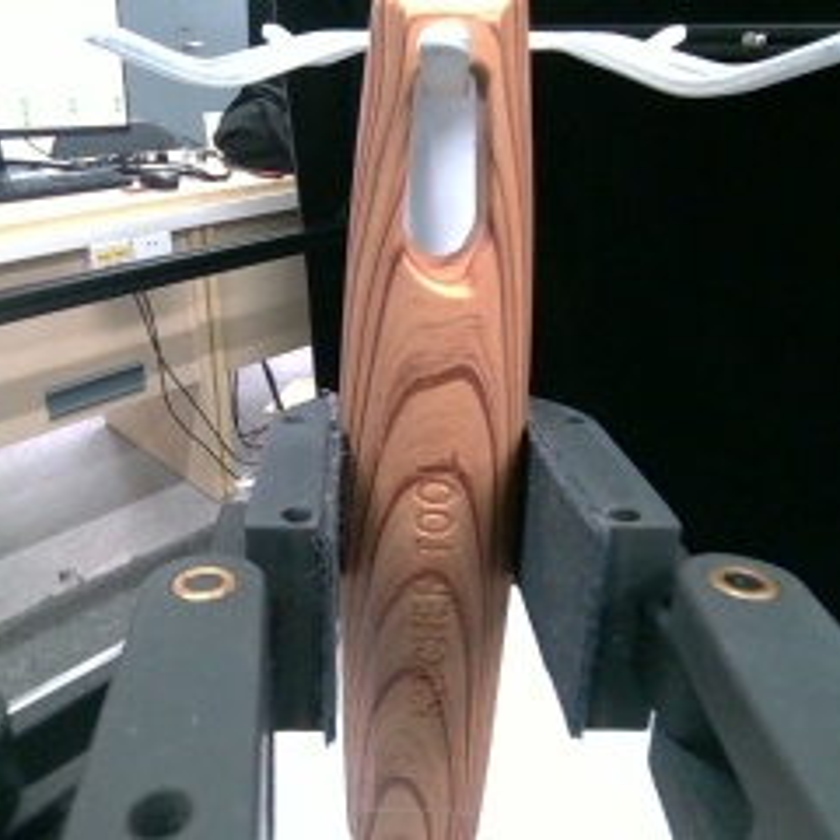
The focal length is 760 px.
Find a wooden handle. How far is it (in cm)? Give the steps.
Pixel: (435, 337)
Edge pixels: (344, 419), (523, 419)
Size in the image = 523 - 344 = 179 px
True size ≈ 2.3 cm
Depth = focal length · true size / size in the image = 760 · 2.3 / 179 = 9.8 cm
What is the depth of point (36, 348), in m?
1.407
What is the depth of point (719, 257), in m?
1.035
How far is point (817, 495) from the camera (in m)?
1.042
